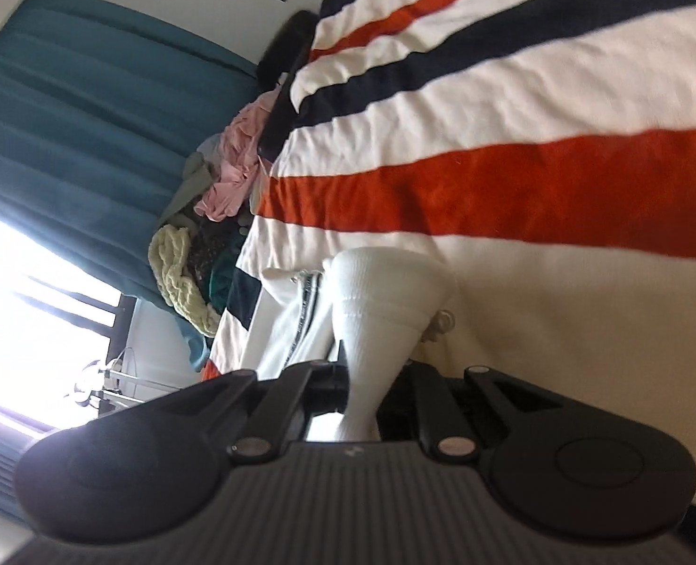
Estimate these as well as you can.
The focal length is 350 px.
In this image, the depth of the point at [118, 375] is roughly 147.3 cm.
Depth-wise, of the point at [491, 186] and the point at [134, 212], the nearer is the point at [491, 186].
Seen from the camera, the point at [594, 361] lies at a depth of 15.5 cm.
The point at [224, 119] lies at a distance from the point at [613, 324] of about 193.8 cm.
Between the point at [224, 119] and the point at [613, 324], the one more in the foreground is the point at [613, 324].
